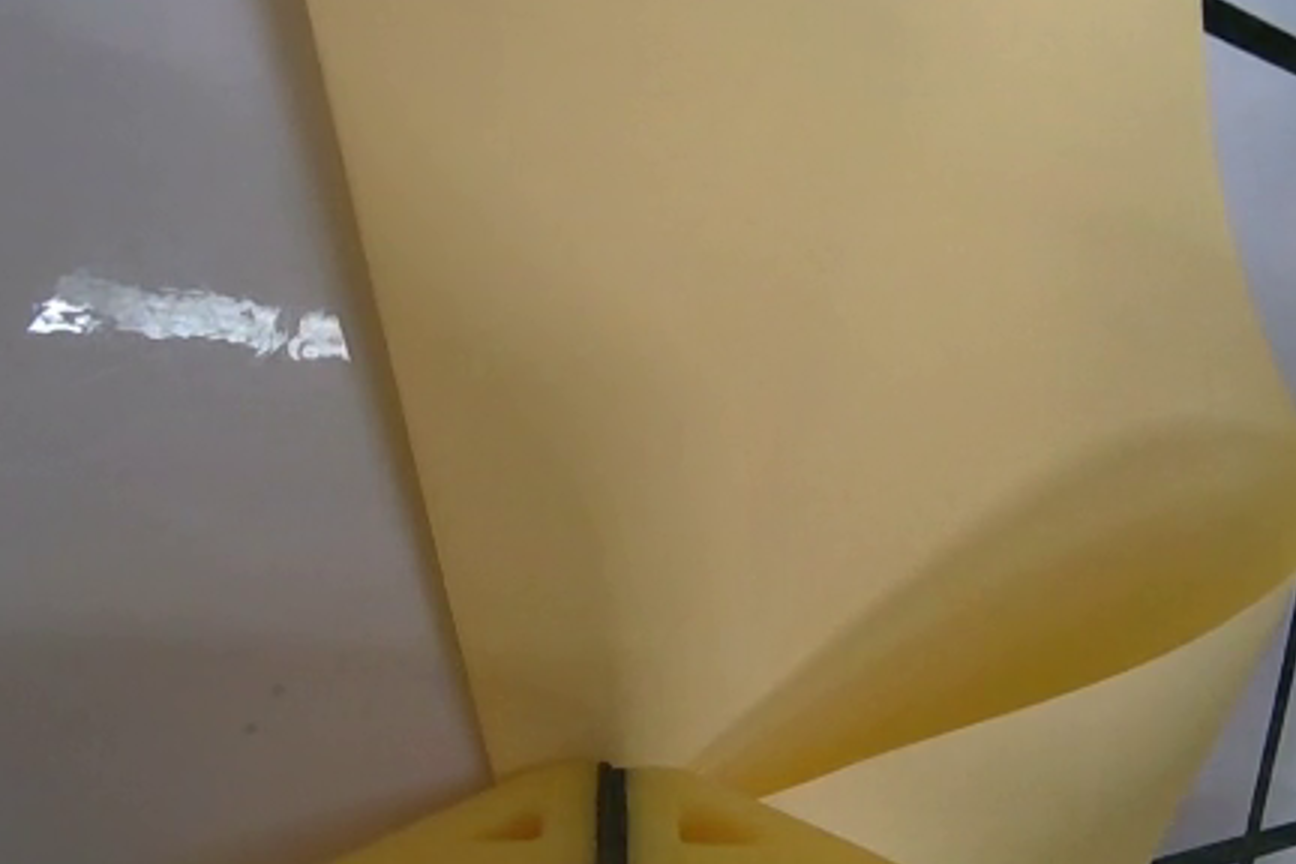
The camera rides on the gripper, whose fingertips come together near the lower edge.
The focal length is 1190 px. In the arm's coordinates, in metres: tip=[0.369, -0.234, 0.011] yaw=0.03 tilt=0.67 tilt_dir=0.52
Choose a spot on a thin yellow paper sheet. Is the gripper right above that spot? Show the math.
Thin yellow paper sheet: pixel (871, 475)
Where the gripper would land: (593, 812)
Error right in the picture ≈ 0.029 m
Error up in the picture ≈ 0.024 m
Picture right, in the arm's axes = (cos(yaw), sin(yaw)) = (cos(0.03), sin(0.03)) = (1.000, 0.030)
Picture up, in the arm's axes = (-sin(yaw), cos(yaw)) = (-0.030, 1.000)
Move = error right * picture right + error up * picture up = 0.029 * (1.000, 0.030) + 0.024 * (-0.030, 1.000) = (0.028, 0.025) m
Goal = tip + move = (0.369, -0.234) + (0.028, 0.025) = (0.397, -0.209) m
Length of the move = sqrt(0.028^2 + 0.025^2) = 0.038 m
Lined up (within 0.02 m)? 0.038 >= 0.02, so no
